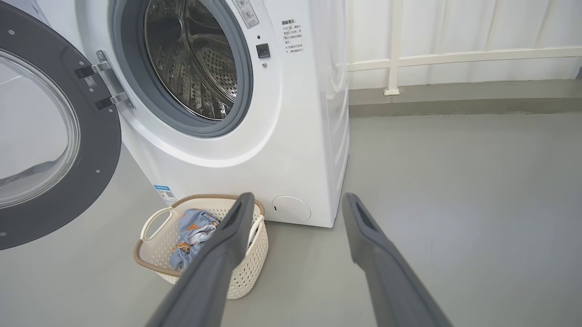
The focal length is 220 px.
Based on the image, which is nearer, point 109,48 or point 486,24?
point 109,48

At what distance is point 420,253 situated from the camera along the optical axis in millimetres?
508

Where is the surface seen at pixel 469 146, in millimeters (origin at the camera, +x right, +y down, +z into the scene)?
(656, -53, 799)

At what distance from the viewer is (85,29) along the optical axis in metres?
0.47

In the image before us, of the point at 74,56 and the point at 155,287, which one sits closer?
the point at 74,56

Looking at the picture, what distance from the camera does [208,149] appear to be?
58.0 centimetres

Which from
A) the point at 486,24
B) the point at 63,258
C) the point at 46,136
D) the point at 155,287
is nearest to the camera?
the point at 46,136

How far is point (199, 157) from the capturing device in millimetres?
603

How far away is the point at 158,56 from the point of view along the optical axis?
598 millimetres

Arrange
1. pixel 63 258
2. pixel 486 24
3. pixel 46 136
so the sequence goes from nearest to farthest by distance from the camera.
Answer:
pixel 46 136
pixel 63 258
pixel 486 24

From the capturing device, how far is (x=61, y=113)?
1.447 feet

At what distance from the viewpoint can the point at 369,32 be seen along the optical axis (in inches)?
41.43

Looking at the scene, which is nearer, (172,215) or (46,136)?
(46,136)

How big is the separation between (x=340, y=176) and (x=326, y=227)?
0.498 feet

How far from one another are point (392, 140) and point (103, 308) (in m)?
1.08

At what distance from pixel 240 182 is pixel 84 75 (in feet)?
1.36

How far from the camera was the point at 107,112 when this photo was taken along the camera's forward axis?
517 millimetres

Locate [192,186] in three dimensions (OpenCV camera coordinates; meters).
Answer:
(-0.287, 0.075, 0.668)

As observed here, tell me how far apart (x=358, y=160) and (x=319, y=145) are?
46.4cm

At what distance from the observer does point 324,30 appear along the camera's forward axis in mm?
393

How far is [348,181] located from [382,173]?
0.400 feet

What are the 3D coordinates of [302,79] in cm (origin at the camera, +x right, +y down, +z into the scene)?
(2.3, -13.8, 37.8)

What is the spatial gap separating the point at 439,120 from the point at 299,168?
849 millimetres
